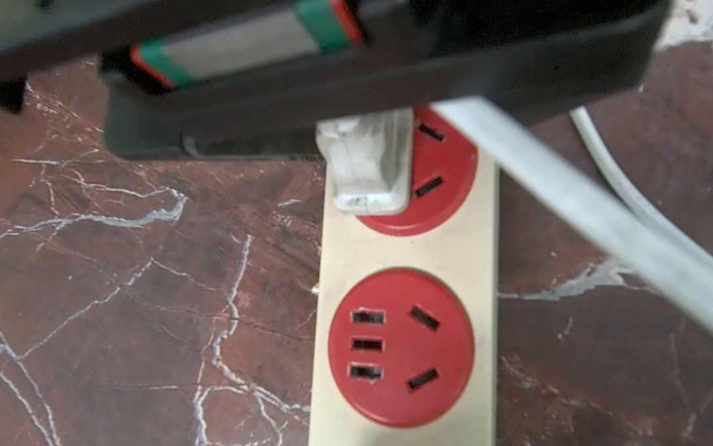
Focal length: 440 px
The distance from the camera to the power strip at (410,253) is 0.115 m.
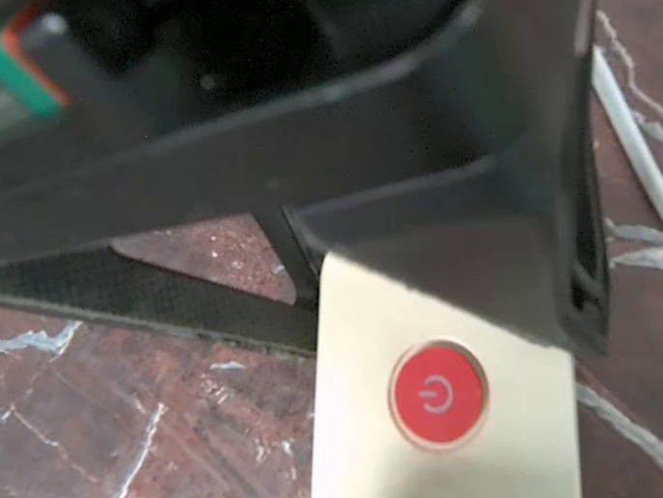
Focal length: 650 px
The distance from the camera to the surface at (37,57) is 0.050 m.
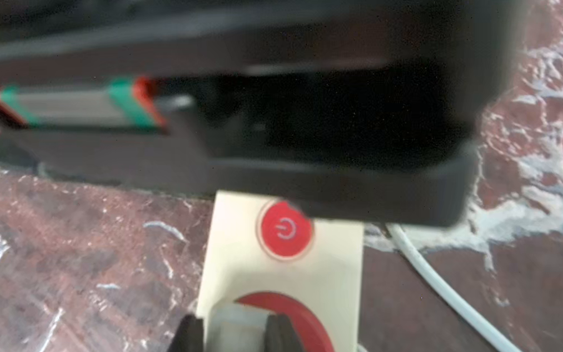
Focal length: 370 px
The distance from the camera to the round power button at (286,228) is 0.123 m.
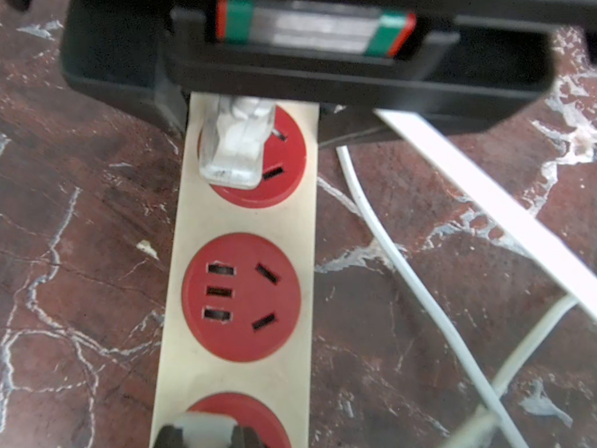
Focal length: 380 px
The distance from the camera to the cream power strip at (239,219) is 0.123 m.
